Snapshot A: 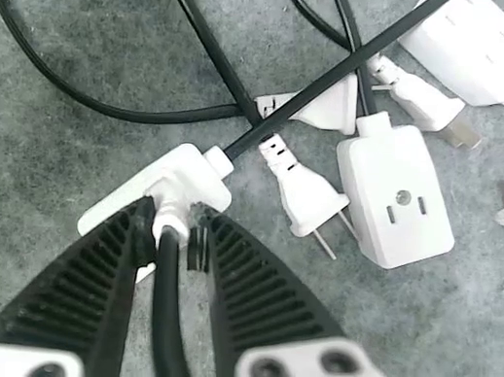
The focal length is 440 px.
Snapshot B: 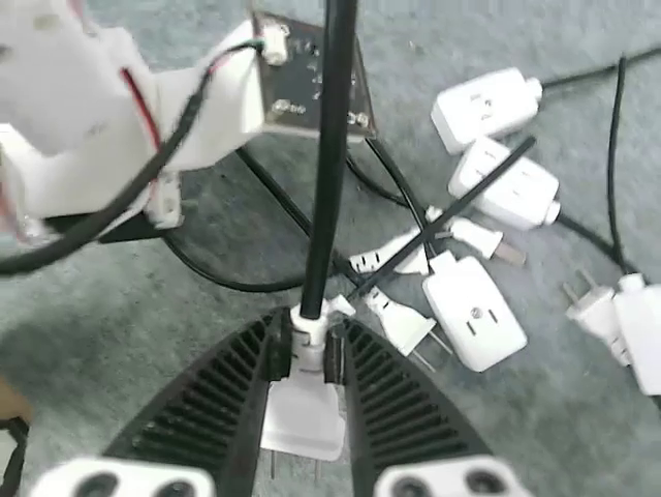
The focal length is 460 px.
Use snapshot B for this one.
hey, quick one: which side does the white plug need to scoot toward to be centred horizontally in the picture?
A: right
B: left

B

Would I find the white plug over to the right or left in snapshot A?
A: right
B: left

B

